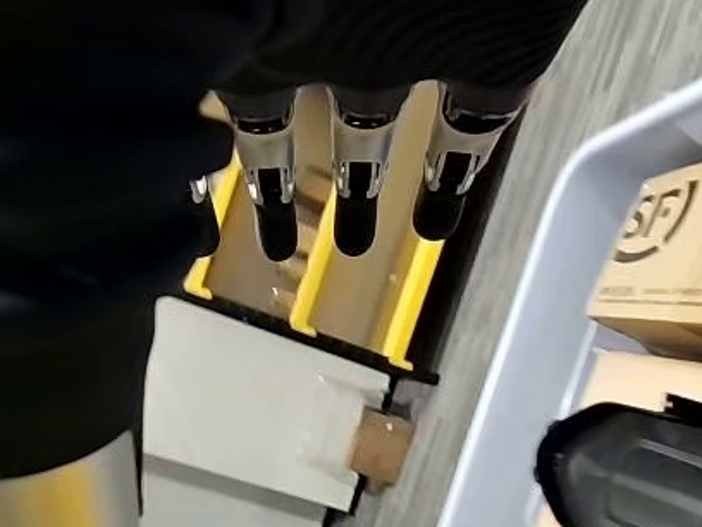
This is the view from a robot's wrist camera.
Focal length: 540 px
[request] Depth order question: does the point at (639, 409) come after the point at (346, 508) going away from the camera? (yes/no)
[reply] No.
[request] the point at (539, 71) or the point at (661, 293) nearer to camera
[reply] The point at (539, 71).
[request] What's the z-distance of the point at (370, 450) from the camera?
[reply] Maybe 162.1 cm.
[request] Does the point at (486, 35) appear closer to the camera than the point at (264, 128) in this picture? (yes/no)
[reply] Yes.
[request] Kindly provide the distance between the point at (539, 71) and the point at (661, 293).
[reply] About 40.4 cm apart.
